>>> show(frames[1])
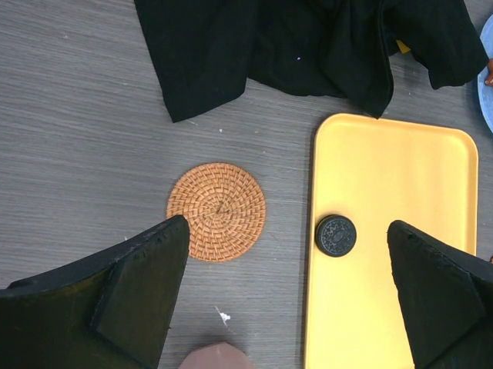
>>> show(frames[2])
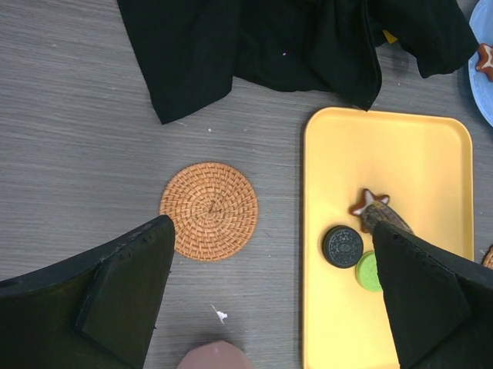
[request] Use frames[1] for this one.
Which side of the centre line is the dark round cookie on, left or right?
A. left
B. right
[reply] B.
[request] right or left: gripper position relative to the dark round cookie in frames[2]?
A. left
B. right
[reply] A.
